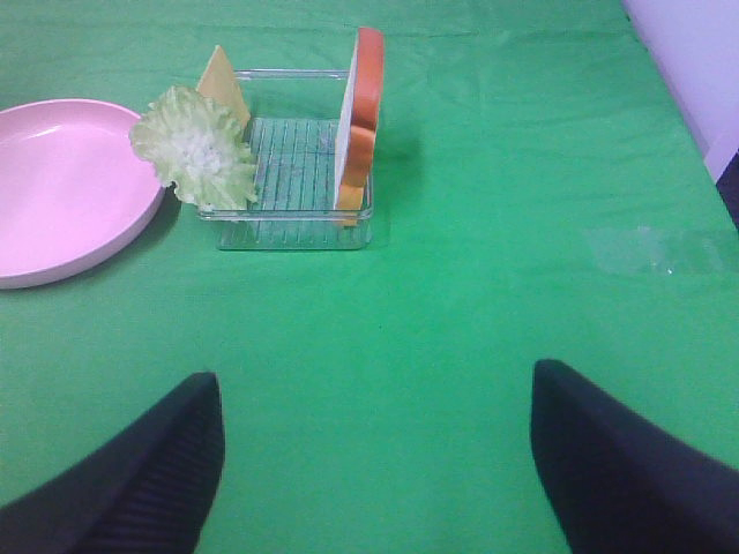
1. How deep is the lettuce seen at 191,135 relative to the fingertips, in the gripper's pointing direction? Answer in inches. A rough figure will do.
Roughly 14 in
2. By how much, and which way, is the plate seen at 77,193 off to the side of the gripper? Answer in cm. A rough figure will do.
23 cm to the left
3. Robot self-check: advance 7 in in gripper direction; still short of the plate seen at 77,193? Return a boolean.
True
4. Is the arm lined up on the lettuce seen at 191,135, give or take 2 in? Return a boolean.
False
